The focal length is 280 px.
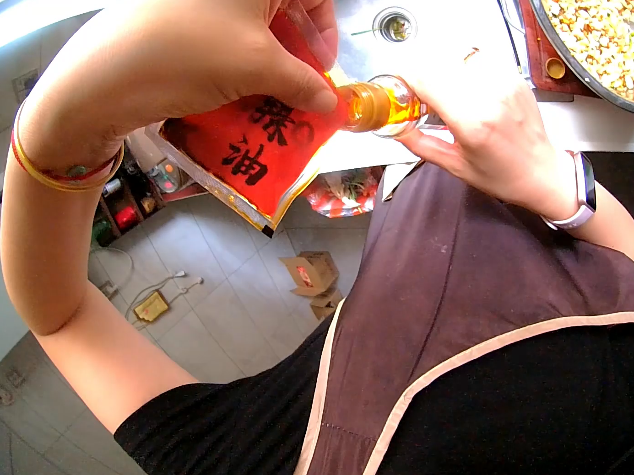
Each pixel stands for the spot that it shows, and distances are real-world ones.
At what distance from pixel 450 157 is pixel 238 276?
1.58 meters

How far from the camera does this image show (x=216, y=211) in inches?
58.25

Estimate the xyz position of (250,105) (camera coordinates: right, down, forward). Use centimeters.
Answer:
(-3.0, -5.8, 11.2)

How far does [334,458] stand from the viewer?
0.15 m

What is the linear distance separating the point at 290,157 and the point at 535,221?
0.678 feet

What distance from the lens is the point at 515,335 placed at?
5.47 inches

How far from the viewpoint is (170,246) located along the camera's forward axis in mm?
1293

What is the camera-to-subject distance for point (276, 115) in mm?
124

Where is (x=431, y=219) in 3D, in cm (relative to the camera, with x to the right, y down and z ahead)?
(11.5, -1.8, 26.6)

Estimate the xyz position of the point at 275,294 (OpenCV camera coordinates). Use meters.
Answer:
(-0.274, 0.373, 1.818)

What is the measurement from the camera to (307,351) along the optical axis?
25.3 cm

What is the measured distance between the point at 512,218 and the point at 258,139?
0.676 feet

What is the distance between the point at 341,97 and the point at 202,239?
1467 mm

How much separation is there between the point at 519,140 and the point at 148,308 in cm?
146.9

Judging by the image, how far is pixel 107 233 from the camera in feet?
3.19

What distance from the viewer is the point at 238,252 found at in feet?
5.40

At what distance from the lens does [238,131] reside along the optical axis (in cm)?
11.2
